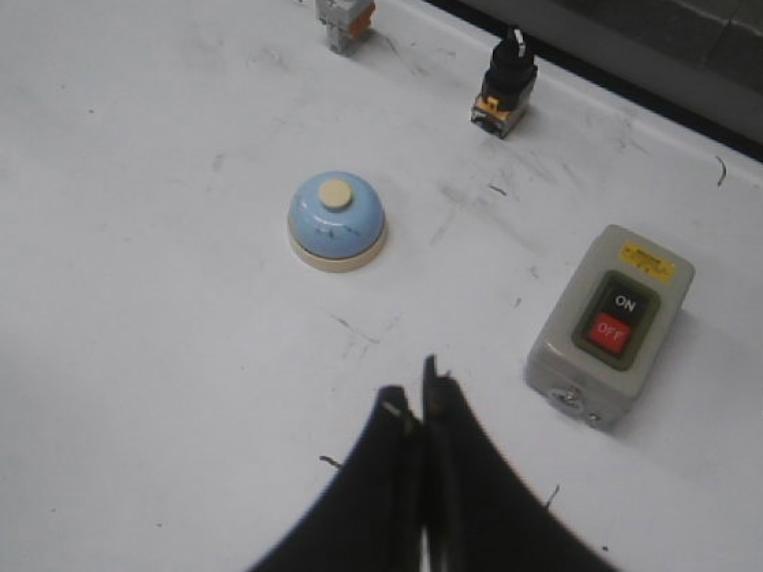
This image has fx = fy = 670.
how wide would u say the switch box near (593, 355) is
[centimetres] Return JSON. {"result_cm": 6}
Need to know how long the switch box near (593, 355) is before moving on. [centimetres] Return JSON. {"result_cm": 11}
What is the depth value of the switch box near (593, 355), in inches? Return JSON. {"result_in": 14}
